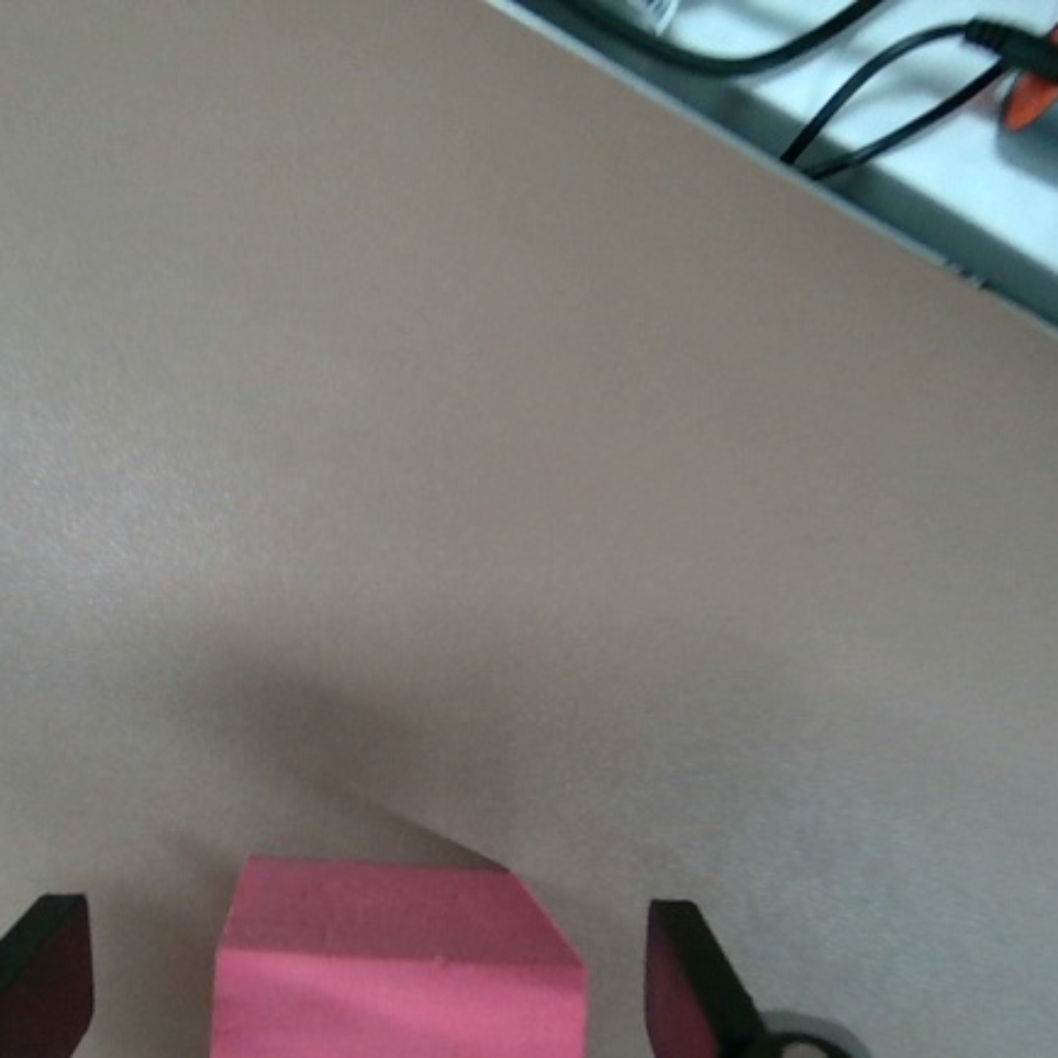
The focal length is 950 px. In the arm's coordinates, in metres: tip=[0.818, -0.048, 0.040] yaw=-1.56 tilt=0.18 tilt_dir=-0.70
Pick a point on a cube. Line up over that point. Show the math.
Cube: at (396, 1020)
Spot straight below the gripper: (367, 953)
Gap right in the picture ≈ 0.003 m
Gap up in the picture ≈ -0.005 m
Picture right, in the arm's axes = (cos(yaw), sin(yaw)) = (cos(-1.56), sin(-1.56)) = (0.011, -1.000)
Picture up, in the arm's axes = (-sin(yaw), cos(yaw)) = (1.000, 0.011)
Move = gap right × picture right + gap up × picture up = 0.003 × (0.011, -1.000) + (-0.005) × (1.000, 0.011) = (-0.005, -0.003) m
Goal = tip + move = (0.818, -0.048) + (-0.005, -0.003) = (0.813, -0.051) m
Distance to move = √((-0.005)² + (-0.003)²) = 0.006 m
Already lined up (within 0.02 m)? 0.006 < 0.02, so yes
